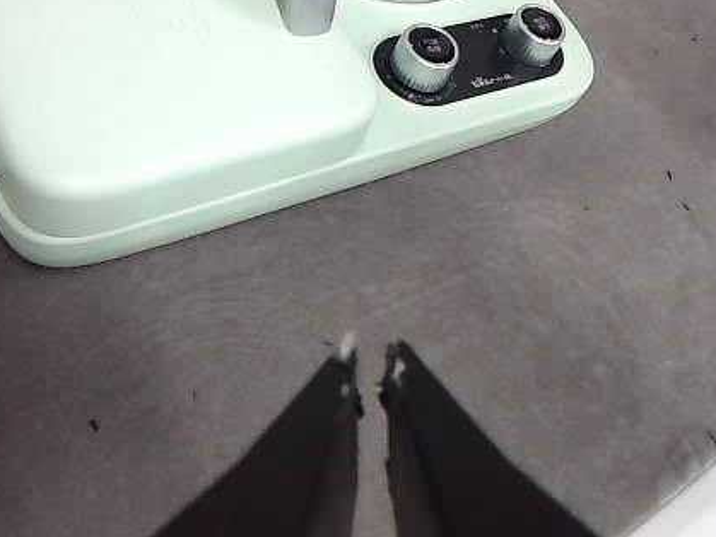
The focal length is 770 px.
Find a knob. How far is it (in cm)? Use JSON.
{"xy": [426, 53], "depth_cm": 41.3}
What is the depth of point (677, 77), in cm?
60.6
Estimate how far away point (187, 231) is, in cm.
35.1
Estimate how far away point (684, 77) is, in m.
0.61
